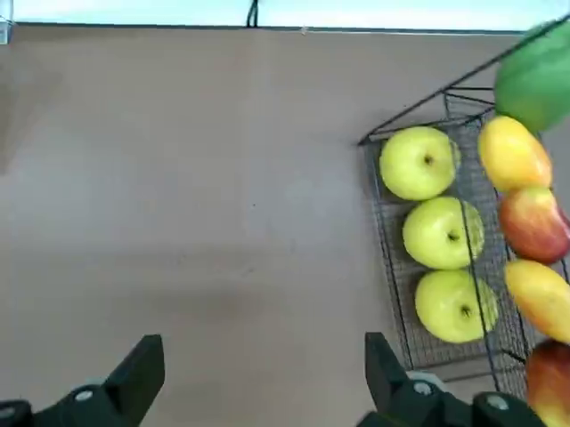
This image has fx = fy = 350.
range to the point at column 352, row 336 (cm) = 58.4
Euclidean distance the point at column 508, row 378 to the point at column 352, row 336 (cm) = 26.3
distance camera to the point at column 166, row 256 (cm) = 58.6
